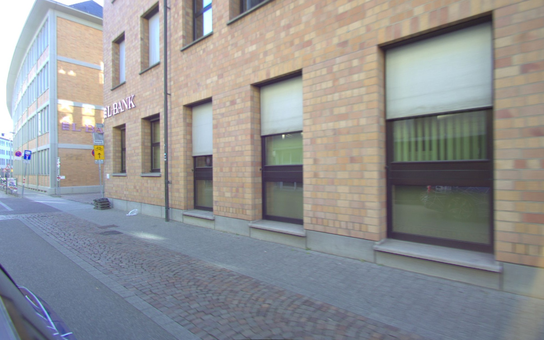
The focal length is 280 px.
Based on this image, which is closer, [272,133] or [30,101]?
[272,133]

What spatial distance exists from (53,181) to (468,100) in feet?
83.1

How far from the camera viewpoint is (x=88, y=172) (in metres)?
22.7

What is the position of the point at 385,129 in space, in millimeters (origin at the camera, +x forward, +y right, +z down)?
(4727, 1970, -644)

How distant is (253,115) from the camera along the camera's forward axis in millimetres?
6624

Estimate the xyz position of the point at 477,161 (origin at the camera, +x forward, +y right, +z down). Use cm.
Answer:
(403, 298, -11)

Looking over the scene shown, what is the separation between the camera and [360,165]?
480cm

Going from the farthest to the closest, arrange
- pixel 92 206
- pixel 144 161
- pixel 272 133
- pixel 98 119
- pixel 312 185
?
pixel 98 119
pixel 92 206
pixel 144 161
pixel 272 133
pixel 312 185

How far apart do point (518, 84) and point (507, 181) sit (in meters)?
1.15

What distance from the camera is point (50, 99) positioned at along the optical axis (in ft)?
68.5

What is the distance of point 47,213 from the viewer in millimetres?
11468

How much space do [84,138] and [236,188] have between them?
21015 mm

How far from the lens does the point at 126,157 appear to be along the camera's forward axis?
38.1 ft

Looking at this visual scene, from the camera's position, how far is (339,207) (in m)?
5.03

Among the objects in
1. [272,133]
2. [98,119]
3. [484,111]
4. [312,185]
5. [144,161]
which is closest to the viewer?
[484,111]

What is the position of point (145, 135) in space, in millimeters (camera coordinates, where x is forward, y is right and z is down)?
(10763, -4659, -1256)

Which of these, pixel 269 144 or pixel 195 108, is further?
pixel 195 108

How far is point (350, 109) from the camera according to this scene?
4887mm

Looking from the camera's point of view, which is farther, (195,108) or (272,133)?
(195,108)

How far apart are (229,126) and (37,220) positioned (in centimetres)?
794

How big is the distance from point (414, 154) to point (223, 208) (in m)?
4.60

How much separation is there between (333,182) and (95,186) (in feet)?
77.3

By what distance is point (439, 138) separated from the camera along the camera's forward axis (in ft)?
14.3
